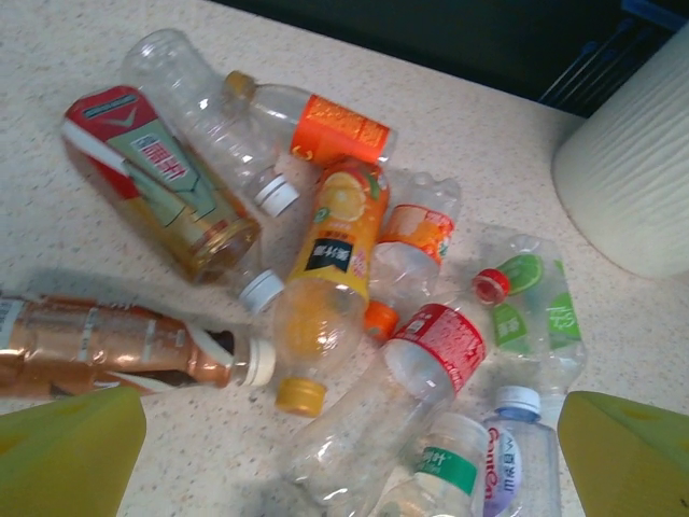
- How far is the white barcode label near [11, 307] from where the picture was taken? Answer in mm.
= 206
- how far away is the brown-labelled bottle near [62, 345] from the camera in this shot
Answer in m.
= 0.211
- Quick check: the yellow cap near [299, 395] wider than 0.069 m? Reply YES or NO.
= NO
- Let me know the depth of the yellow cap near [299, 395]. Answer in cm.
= 25.7
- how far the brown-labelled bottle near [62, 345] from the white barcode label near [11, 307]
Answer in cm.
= 3.0
